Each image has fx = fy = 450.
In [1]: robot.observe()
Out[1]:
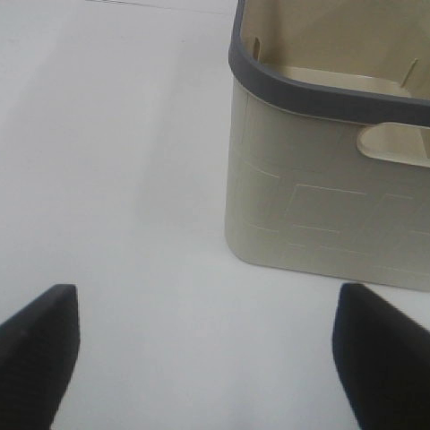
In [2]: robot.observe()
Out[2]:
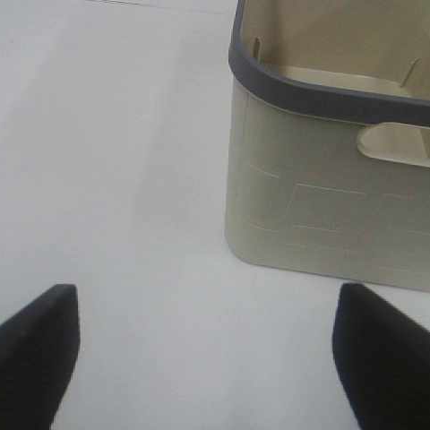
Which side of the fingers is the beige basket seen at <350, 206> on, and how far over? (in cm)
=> 10.4 to the right
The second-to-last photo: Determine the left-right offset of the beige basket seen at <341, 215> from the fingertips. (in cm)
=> 10.1 to the right
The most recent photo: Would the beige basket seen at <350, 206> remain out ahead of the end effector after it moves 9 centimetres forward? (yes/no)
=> yes
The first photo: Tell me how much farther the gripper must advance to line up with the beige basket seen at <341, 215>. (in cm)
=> 19.5
